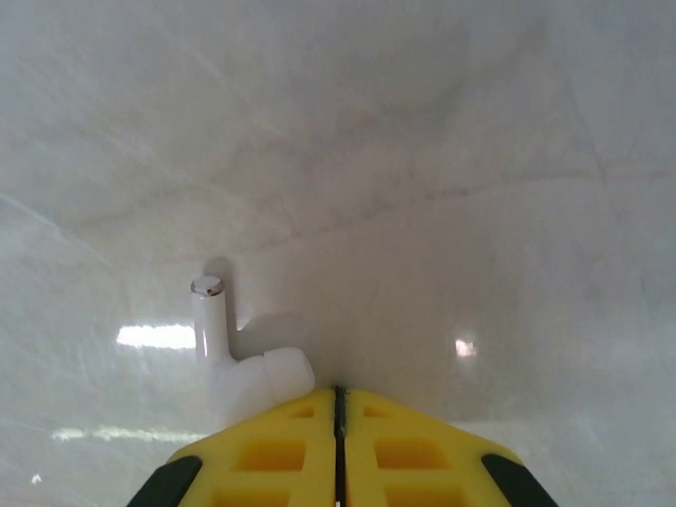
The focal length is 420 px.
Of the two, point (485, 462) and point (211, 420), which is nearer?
point (485, 462)

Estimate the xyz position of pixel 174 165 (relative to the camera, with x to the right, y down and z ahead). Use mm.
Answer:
(-29, -16, 75)

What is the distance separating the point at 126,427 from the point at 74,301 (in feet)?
0.12

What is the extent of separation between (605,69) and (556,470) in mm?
87

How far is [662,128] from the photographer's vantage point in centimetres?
6.7

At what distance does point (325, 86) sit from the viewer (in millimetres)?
68

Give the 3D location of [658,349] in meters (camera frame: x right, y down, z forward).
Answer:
(0.066, 0.019, 0.083)

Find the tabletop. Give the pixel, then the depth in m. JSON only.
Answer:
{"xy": [444, 158], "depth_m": 0.071}

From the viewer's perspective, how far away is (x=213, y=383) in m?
0.09

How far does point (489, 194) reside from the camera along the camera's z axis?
73mm

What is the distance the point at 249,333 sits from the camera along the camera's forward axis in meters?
0.09

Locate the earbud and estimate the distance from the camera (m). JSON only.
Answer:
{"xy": [238, 372], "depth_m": 0.086}

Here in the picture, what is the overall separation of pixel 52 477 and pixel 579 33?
15.4 cm

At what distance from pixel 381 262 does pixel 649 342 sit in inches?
2.22

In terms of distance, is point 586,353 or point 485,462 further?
point 586,353

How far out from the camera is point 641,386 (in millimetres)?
86

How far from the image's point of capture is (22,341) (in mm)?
93

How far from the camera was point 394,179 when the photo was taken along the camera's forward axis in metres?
0.07
